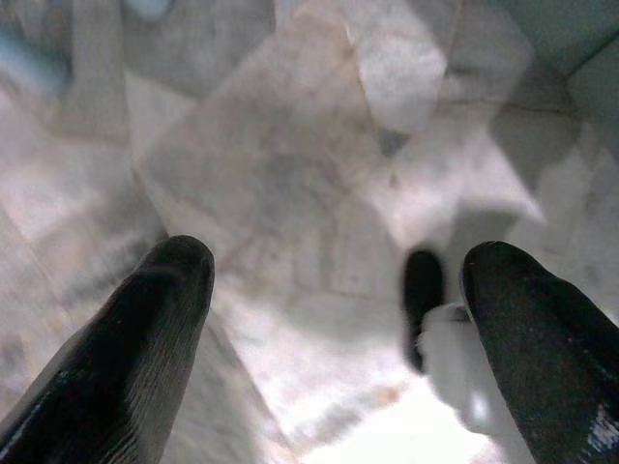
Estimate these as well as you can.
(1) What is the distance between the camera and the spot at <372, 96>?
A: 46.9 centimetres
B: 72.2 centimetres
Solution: B
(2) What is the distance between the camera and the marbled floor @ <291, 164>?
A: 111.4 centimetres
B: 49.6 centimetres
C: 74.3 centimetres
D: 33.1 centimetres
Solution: C
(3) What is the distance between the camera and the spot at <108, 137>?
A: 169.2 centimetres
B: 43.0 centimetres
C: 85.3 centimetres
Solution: C
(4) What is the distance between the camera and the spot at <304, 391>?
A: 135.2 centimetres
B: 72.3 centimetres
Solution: B
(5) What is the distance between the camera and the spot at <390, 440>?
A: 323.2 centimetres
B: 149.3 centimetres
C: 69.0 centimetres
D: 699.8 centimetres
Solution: C
